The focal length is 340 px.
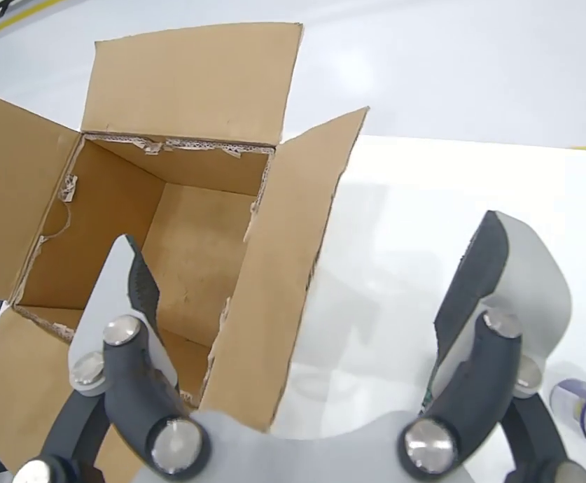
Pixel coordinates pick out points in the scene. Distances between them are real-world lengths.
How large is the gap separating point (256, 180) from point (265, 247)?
6.72 inches

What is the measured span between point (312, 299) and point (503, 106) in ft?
3.144

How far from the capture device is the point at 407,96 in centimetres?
110.4

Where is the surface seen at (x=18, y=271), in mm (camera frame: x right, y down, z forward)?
(-335, 38, 429)

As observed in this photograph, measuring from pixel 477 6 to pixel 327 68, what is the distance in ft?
1.964

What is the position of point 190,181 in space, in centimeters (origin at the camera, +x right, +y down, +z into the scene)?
(-16.4, -8.6, 52.4)

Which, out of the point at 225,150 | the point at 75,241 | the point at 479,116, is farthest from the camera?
the point at 479,116

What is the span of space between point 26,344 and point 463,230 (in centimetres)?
49.1

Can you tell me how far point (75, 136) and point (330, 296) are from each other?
1.283ft

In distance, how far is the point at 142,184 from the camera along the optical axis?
0.539 m

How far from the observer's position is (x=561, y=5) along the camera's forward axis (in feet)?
3.112

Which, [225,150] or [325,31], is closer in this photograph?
[225,150]

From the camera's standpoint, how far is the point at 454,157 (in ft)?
1.296

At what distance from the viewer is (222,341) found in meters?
0.288

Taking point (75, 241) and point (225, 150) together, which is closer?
point (225, 150)

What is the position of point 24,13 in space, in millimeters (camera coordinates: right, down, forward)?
(-2064, -1705, 2387)

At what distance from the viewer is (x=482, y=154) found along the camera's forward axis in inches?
15.03

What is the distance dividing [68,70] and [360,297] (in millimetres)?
2345

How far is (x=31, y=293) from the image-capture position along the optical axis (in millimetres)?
442

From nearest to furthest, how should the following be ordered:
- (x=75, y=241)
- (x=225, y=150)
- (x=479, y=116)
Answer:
(x=225, y=150) < (x=75, y=241) < (x=479, y=116)

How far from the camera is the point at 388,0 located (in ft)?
4.024

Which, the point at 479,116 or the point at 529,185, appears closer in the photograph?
the point at 529,185

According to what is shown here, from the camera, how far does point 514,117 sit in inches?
37.35
